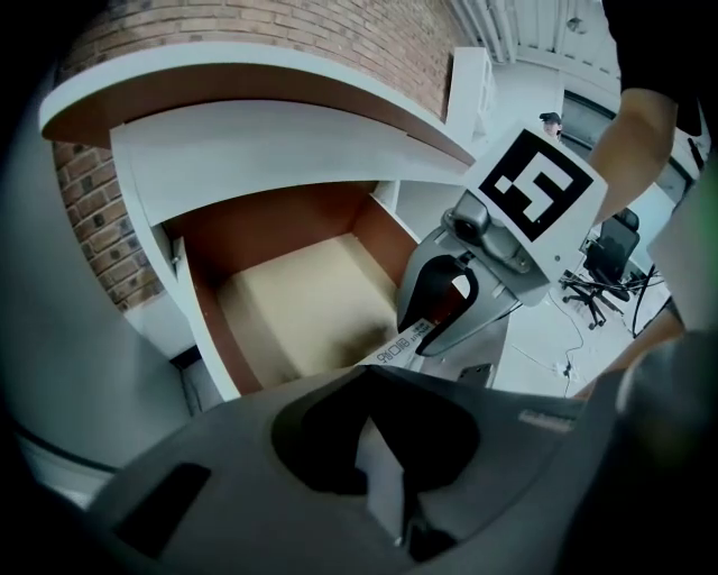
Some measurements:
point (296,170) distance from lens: 13.9 cm.
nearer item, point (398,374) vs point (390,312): Point (398,374).
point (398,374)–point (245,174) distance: 19.0 cm.
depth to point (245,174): 10.9 cm.
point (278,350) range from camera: 20.3 cm.
